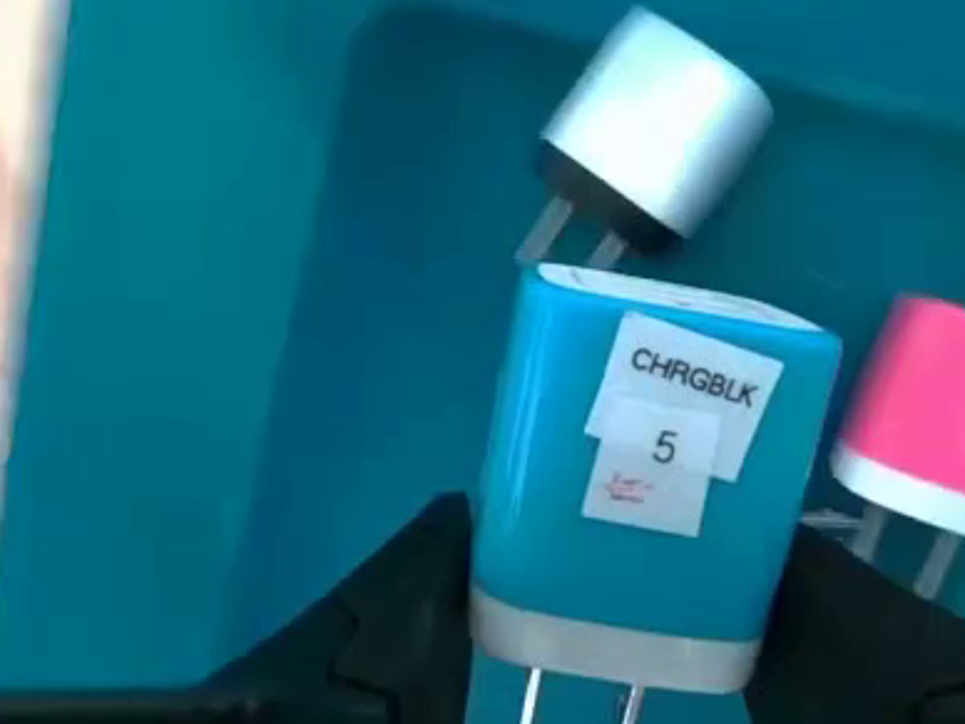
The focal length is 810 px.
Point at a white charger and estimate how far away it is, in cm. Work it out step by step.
Position in the image: (655, 123)
Endpoints: (554, 110), (705, 216)
Size in the image = sqrt((705 - 554)**2 + (216 - 110)**2) = 184 px
Physical size ~ 3.3 cm
Depth = focal length * physical size / size in the image = 810 * 3.3 / 184 = 14.5 cm
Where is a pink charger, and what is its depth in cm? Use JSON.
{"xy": [963, 419], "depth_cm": 12.8}
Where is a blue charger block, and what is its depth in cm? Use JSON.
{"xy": [647, 478], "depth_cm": 7.9}
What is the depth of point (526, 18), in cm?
17.0
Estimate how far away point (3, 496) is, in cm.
15.5
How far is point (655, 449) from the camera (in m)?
0.08
